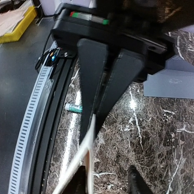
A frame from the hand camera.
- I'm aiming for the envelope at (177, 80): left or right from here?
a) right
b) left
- a
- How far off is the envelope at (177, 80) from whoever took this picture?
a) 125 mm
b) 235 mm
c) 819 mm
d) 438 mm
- d
